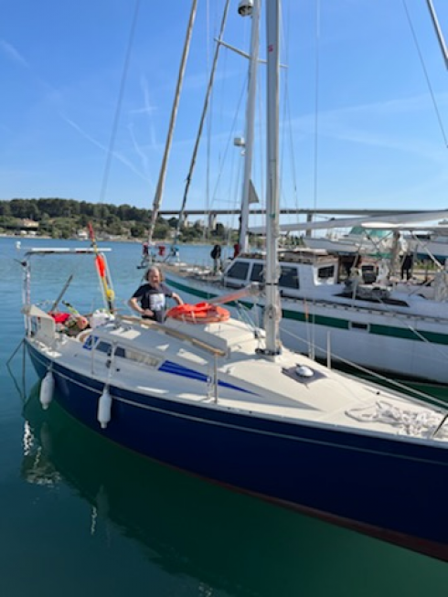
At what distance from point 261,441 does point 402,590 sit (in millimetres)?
2094

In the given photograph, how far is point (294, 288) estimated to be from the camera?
12.7 meters

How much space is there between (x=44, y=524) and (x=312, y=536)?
3.29m

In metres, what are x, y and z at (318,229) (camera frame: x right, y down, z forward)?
(2.65, -1.94, 12.19)

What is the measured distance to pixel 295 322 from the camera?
12.3 metres

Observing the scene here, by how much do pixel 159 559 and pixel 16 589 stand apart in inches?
57.5

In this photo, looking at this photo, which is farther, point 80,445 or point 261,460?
point 80,445

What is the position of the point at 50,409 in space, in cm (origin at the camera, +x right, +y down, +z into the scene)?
(-341, 218, 859)

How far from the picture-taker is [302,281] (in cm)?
1257

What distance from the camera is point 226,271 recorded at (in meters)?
14.5

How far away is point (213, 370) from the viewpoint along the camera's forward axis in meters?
5.77

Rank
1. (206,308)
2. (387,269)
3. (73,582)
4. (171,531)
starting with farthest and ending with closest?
(387,269) > (206,308) > (171,531) > (73,582)

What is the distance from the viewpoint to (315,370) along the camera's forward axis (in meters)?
5.93

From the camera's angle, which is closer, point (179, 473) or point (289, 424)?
point (289, 424)

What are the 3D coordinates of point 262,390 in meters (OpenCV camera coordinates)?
(0.48, 1.13, 5.33)

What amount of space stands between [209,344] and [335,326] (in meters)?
6.33

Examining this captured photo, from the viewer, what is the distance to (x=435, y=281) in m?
11.1

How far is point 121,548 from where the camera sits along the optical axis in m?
5.07

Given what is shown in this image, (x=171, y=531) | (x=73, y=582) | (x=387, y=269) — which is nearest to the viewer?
(x=73, y=582)

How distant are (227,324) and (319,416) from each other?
7.81 feet

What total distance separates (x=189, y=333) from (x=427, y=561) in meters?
4.08

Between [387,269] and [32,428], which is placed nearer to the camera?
[32,428]

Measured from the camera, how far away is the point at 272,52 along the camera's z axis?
543cm
